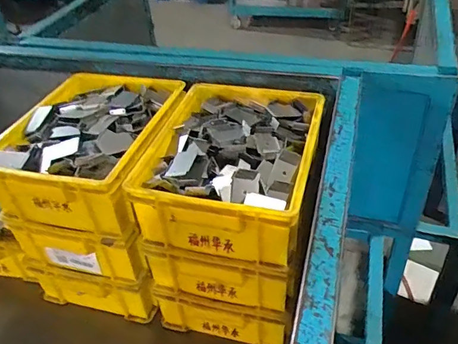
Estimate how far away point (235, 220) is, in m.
0.704
